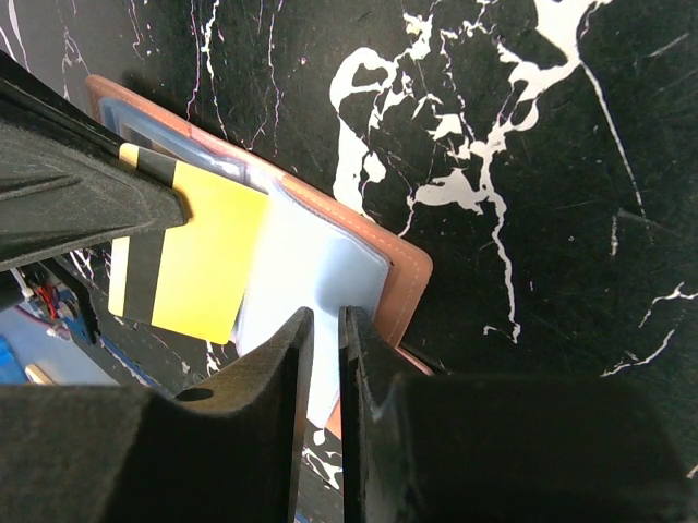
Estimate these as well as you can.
[request] Estimate the distance from the camera to the point at (185, 32). [m] Digits only.
[reply] 0.141
[request] What's the depth to the point at (58, 369), in m? Digits only.
[reply] 0.537
[request] what depth is the point at (32, 81) at
[m] Digits only.
[reply] 0.142
[request] Tell me if the point at (19, 183) is beyond 0.22 meters from the camera.
[reply] no
[request] What's the camera depth reading for the point at (209, 392), in m? Digits only.
[reply] 0.074
[request] Please report the distance between the lens and the point at (618, 101). [m] Digits only.
[reply] 0.084
